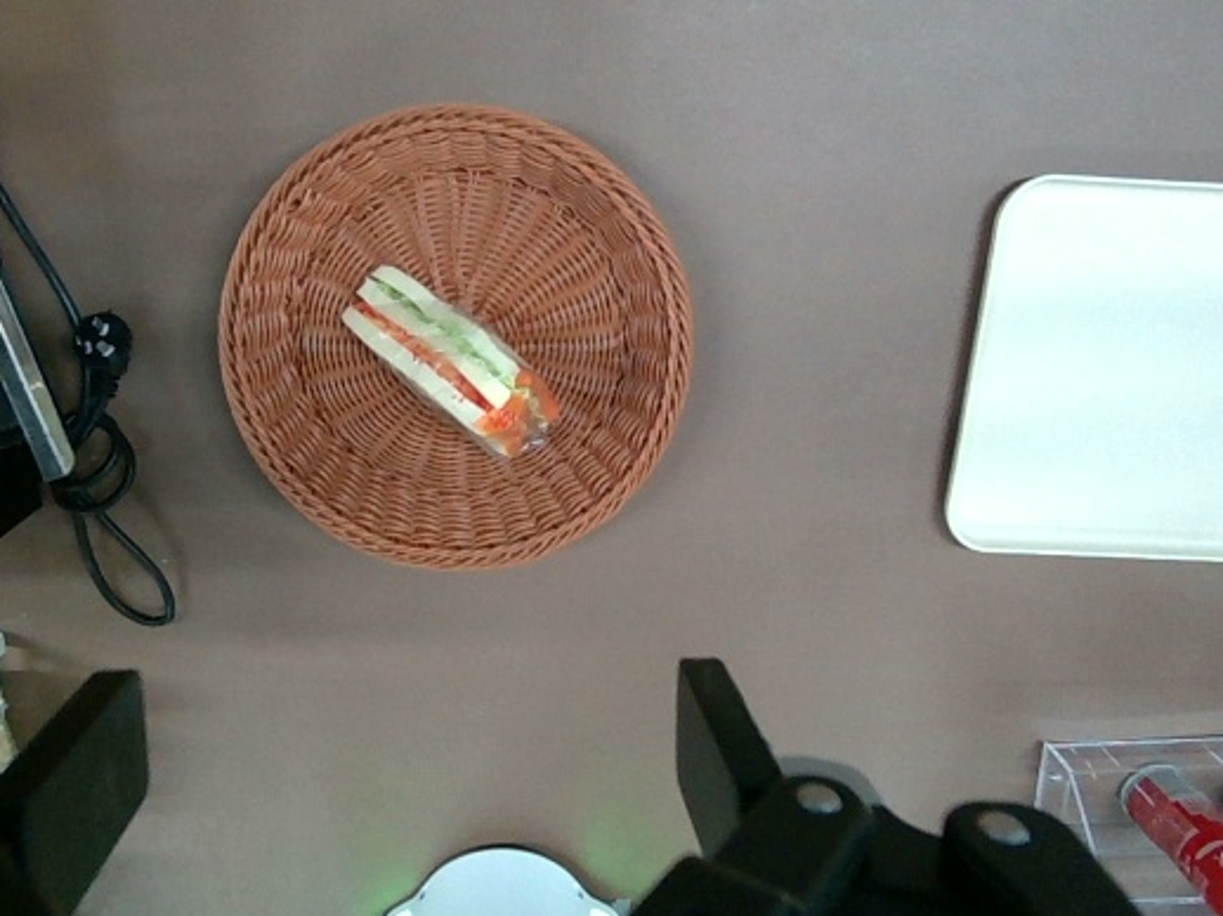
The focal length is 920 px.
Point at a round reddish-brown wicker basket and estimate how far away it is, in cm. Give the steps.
Pixel: (336, 478)
Endpoints: (220, 337), (692, 337)
Size in pixels = 692 - 220 = 472 px
Real size ≈ 29.1 cm
Distance = focal length * real size / size in pixels = 920 * 29.1 / 472 = 56.7 cm
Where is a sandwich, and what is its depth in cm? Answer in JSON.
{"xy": [454, 362], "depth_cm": 52.4}
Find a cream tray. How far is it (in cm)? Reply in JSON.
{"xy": [1127, 376], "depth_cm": 62.8}
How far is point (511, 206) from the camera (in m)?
0.587
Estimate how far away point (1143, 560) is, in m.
0.664
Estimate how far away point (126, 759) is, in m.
0.139
